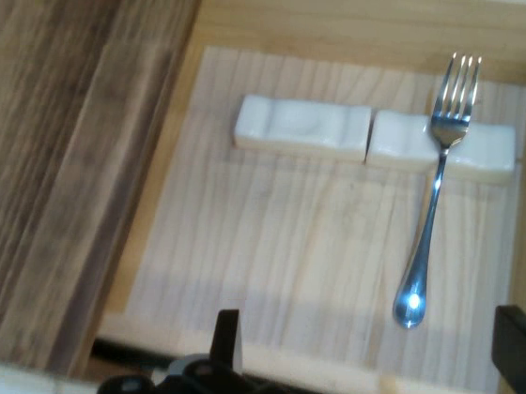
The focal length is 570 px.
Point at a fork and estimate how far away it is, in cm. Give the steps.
Location: (451, 116)
Opposite edges: (402, 326), (465, 56)
Size in pixels = sqrt((465 - 402)^2 + (326 - 56)^2) = 277 px
Actual size ≈ 21.0 cm
Distance = focal length * actual size / size in pixels = 570 * 21.0 / 277 = 43.2 cm
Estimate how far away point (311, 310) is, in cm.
41.8
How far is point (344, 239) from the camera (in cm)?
43.3
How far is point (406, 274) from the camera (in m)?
0.42
